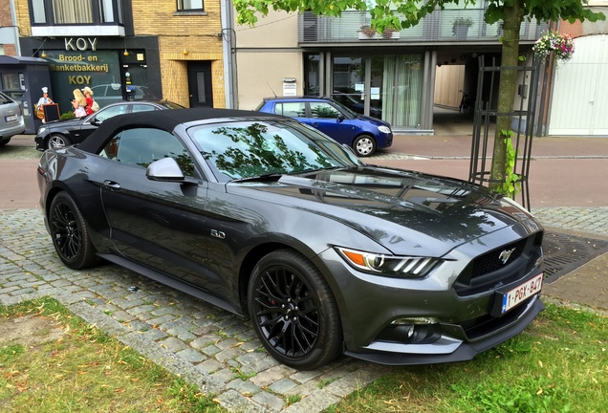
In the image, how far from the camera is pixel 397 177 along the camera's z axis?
4.00 m

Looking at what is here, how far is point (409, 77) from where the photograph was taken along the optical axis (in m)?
19.1

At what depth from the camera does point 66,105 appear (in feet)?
64.5

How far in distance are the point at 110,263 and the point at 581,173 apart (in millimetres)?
10368

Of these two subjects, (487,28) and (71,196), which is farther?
(487,28)

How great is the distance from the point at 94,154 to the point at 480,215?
3.52 meters

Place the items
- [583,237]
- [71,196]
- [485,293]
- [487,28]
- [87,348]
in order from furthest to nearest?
[487,28] > [583,237] > [71,196] > [87,348] > [485,293]

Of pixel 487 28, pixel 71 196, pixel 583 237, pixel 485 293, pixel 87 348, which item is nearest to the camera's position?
pixel 485 293

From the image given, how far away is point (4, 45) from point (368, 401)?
70.8 ft

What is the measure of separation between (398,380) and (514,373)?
2.35ft

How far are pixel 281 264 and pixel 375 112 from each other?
1708cm

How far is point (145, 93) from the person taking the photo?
64.5 ft

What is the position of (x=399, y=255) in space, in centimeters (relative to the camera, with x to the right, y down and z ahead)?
(51, 26, 270)

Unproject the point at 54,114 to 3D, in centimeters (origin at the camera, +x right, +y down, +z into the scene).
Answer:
(-837, -309, 1681)

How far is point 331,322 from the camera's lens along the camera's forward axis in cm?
284

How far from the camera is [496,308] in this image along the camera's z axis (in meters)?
2.84

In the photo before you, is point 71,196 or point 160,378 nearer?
point 160,378

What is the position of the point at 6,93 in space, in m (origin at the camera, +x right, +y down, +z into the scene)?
(-10.16, -3.86, 17.14)

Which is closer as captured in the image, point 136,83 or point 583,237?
point 583,237

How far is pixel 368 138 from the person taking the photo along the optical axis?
13.6m

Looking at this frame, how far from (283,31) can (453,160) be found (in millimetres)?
8764

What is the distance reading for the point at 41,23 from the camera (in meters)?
19.0

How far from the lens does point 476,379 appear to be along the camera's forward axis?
3.01 meters
